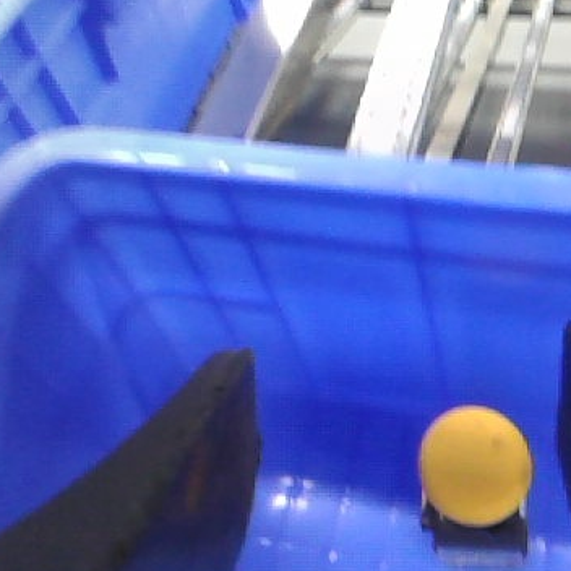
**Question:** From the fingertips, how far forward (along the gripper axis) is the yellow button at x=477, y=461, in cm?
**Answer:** 11.5cm.

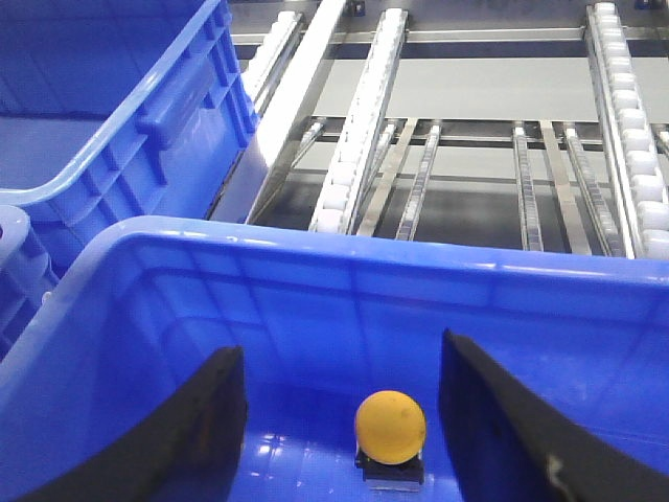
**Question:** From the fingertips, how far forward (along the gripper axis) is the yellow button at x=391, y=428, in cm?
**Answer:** 11.7cm.

